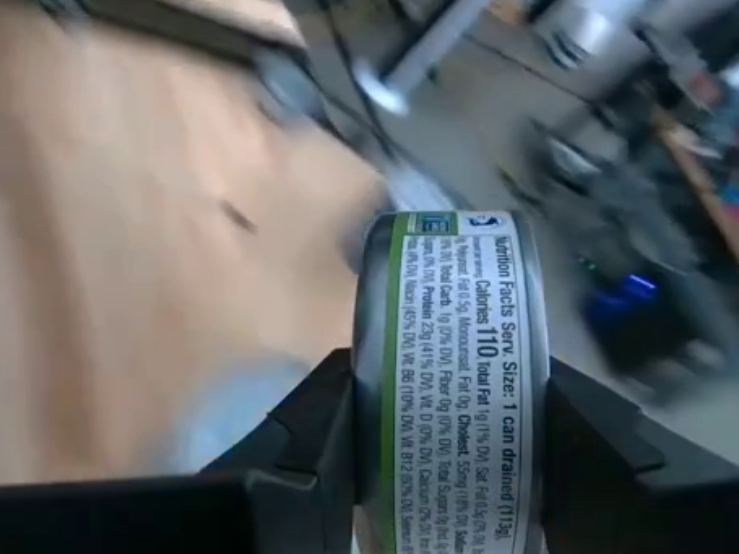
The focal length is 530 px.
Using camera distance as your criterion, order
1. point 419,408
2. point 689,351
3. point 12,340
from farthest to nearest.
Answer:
point 689,351
point 12,340
point 419,408

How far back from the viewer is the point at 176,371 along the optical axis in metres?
0.442

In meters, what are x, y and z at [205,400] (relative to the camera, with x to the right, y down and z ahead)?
(-0.135, 0.102, 0.443)

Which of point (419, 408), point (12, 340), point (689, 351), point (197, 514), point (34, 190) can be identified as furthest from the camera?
point (689, 351)

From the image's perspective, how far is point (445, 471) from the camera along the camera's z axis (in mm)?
84

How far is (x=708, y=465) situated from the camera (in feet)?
0.196

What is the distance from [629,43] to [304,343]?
3250mm

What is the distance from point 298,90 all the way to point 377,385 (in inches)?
28.76

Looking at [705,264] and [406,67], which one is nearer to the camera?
[705,264]

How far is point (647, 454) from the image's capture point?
0.205ft

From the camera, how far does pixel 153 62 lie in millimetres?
620

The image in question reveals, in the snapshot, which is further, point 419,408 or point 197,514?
point 419,408

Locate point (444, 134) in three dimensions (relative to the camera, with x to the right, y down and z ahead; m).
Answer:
(0.401, -0.759, 2.795)

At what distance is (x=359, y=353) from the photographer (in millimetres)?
91

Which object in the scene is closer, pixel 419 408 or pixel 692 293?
pixel 419 408

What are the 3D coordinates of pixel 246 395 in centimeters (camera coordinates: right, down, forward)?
(-10.7, 10.4, 46.7)

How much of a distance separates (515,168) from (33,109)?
9.548ft

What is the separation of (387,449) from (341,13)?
313.6 cm

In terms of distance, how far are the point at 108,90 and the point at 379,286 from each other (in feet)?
1.868

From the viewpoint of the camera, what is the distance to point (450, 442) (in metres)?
0.084

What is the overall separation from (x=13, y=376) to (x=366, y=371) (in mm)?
377

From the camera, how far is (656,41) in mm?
2860

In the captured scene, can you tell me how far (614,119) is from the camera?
299.2 cm
